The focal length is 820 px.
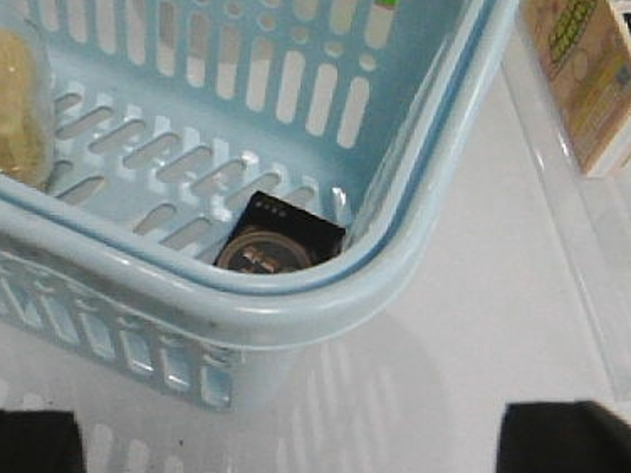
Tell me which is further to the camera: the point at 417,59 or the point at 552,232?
the point at 552,232

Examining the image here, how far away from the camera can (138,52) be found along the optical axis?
478 mm

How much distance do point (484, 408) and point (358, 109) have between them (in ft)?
0.575

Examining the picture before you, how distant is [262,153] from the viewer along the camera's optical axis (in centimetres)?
48.5

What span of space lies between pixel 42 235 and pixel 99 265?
19 millimetres

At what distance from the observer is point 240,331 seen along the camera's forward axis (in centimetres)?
23.8

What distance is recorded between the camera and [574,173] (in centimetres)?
52.1

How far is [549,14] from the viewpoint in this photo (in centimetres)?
53.7

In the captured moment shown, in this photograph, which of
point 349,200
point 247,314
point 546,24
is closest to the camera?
point 247,314

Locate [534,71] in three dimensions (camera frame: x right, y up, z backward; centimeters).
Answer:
(14.4, 10.9, -55.8)

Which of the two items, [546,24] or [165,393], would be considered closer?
[165,393]

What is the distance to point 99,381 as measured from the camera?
40.7 centimetres

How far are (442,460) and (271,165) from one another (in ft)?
0.624

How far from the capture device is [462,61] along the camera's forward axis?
0.991 feet

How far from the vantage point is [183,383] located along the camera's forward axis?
384 millimetres

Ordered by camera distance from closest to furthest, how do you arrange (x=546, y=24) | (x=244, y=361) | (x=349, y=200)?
(x=244, y=361) < (x=349, y=200) < (x=546, y=24)

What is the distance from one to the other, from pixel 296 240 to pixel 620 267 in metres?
0.196

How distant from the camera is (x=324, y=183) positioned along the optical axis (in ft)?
1.581

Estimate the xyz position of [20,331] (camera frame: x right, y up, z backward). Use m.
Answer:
(-0.150, -0.048, -0.413)

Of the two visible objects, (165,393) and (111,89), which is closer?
(165,393)

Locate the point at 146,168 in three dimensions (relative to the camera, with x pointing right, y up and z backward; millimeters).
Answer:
(-97, 39, -471)

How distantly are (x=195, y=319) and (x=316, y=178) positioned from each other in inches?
9.99
